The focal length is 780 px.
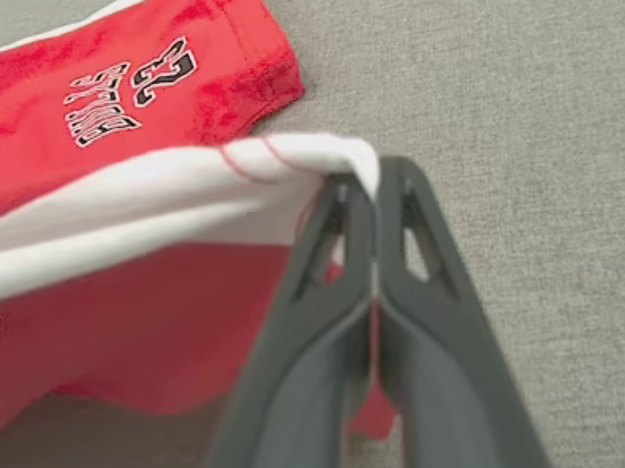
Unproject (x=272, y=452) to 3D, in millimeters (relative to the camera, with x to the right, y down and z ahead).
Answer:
(-3, 18, 68)

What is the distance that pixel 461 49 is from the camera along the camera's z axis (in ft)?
0.997

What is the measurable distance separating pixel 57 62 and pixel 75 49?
10 mm

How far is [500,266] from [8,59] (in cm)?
26.3

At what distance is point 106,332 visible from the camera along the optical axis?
6.63 inches

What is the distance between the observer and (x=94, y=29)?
37.6cm

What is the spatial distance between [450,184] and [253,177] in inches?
6.44

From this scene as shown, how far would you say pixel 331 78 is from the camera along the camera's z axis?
31.8cm

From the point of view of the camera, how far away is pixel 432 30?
1.041 ft

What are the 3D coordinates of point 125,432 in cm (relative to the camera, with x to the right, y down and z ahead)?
(-5.6, 6.0, 25.3)

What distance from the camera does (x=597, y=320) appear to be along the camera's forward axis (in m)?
0.221

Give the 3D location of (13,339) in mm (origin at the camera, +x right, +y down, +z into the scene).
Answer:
(-61, 21, 169)

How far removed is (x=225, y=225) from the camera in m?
0.115

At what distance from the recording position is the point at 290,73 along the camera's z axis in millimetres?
308

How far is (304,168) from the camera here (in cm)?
10.7
